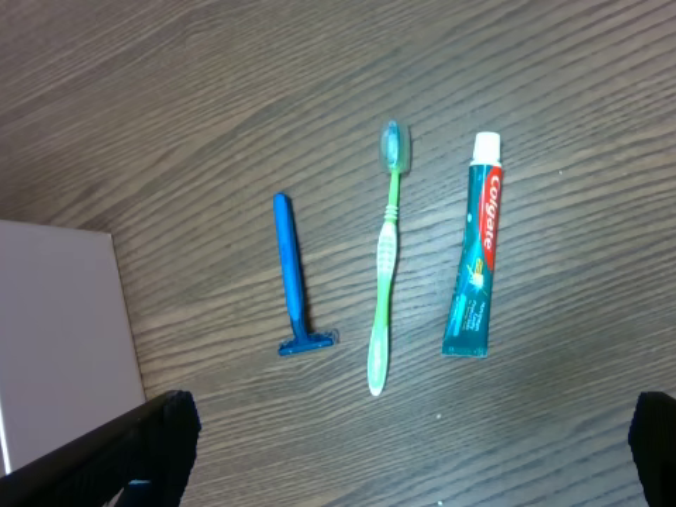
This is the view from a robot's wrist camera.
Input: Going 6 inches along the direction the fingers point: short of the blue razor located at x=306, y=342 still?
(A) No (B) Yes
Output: B
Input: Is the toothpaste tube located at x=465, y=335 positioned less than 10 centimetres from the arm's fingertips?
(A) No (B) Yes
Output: A
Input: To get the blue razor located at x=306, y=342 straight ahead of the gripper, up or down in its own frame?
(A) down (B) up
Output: A
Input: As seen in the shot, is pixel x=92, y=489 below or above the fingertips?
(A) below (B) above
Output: A
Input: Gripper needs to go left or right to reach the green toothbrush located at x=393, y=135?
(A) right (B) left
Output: B
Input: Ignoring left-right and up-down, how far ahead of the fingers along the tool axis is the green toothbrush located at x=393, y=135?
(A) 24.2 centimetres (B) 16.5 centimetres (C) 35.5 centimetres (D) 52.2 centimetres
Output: A
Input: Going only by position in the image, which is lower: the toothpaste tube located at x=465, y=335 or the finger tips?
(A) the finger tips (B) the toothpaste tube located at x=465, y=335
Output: A
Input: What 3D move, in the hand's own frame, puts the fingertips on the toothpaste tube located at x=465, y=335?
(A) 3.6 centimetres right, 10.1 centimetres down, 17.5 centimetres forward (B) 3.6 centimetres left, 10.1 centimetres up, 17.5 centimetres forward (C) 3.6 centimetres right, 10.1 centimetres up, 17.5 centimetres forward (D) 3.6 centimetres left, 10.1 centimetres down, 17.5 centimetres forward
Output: A
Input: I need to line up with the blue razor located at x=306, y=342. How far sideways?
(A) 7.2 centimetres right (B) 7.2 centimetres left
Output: B
